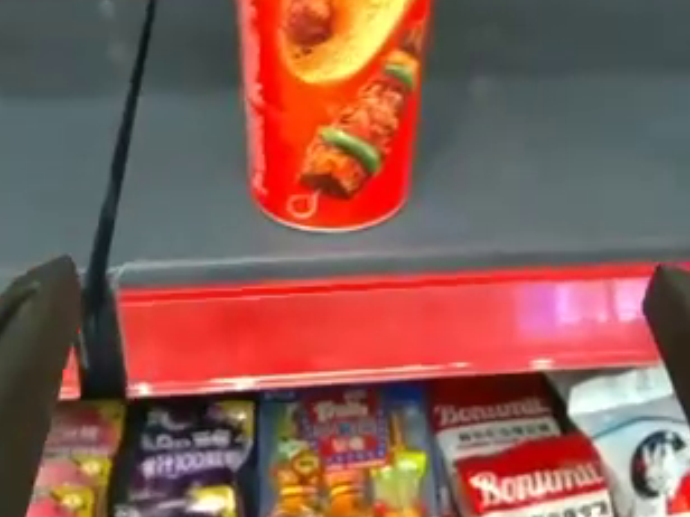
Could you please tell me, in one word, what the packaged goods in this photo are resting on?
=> Shelves
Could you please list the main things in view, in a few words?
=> Red canister, colourful snack packets, shelves, gripper fingers, black cable
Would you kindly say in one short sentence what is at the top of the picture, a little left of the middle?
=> It is a red canister with a picture of skewered food on it.
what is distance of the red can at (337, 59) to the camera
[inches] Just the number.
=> 9.5
